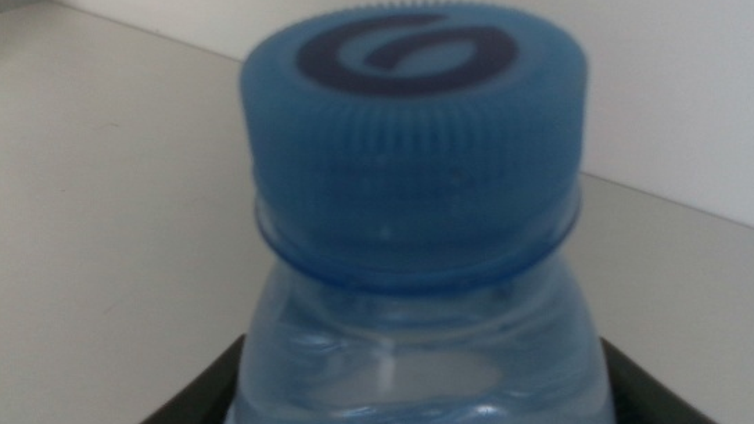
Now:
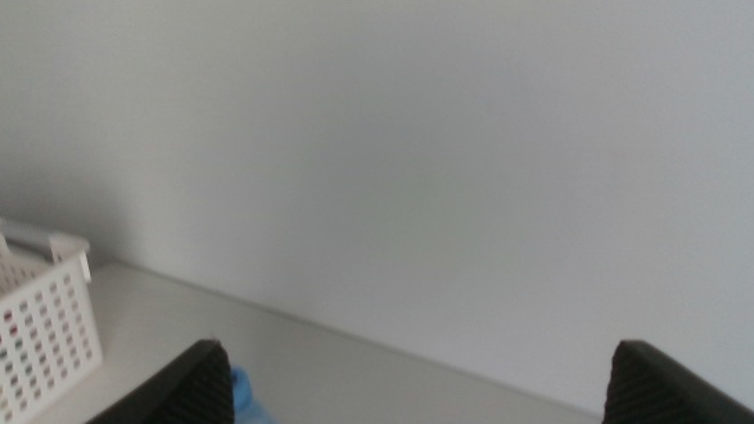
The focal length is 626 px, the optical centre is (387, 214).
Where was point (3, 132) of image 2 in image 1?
out of view
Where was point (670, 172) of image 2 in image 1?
out of view
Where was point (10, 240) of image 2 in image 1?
out of view
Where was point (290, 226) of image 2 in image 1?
out of view
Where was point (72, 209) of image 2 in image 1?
out of view
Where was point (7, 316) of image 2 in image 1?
out of view
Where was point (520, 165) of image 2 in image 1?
out of view
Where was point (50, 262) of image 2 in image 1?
out of view
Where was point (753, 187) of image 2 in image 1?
out of view
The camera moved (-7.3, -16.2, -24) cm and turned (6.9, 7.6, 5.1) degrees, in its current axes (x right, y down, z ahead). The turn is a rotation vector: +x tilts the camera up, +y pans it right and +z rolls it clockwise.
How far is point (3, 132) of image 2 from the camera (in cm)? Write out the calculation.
In image 1: out of view, so can't triangulate
Depth by eye ≈ 80.6 cm
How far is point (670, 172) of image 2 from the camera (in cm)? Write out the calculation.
In image 1: out of view, so can't triangulate
Depth by eye ≈ 42.2 cm
